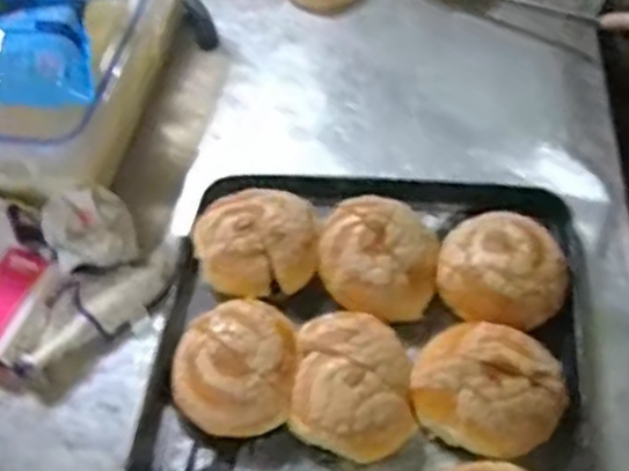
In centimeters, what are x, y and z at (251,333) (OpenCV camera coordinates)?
(-5.7, 9.0, 75.1)

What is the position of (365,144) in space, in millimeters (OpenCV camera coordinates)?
(60, -109, 971)

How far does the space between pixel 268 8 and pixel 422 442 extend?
24.39 inches

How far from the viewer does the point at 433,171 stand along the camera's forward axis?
37.04 inches

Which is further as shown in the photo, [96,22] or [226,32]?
[226,32]

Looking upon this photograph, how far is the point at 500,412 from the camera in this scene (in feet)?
2.300

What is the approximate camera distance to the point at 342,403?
717 millimetres

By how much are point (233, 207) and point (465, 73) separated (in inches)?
13.71

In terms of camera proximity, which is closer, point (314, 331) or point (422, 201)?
point (314, 331)

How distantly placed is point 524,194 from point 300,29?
0.385 m

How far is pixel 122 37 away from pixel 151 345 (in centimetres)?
33.0

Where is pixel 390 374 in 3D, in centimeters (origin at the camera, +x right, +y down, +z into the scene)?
(6.8, 12.3, 73.2)

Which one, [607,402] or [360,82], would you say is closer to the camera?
[607,402]

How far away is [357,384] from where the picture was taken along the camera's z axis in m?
0.721

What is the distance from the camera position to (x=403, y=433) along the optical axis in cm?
72.2

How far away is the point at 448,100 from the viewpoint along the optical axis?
0.971 metres

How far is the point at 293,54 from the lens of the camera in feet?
3.344

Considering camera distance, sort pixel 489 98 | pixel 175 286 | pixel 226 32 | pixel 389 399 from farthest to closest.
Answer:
pixel 226 32 → pixel 489 98 → pixel 175 286 → pixel 389 399

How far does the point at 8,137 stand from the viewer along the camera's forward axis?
816 millimetres

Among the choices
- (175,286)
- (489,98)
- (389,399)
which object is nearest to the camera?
(389,399)

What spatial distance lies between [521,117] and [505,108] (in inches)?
0.90

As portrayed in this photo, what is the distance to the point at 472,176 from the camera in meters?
0.923

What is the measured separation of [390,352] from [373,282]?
0.239ft
